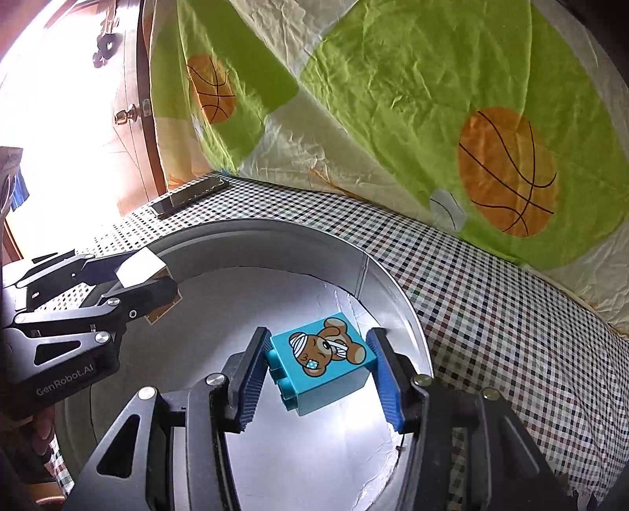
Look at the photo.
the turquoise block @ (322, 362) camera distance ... 0.096 meters
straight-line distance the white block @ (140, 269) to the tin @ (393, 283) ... 0.167 meters
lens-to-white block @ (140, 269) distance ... 0.123 meters
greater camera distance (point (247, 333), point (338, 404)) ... point (247, 333)
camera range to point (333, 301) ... 0.217 meters
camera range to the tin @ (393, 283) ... 0.157 meters
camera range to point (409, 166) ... 0.290 meters
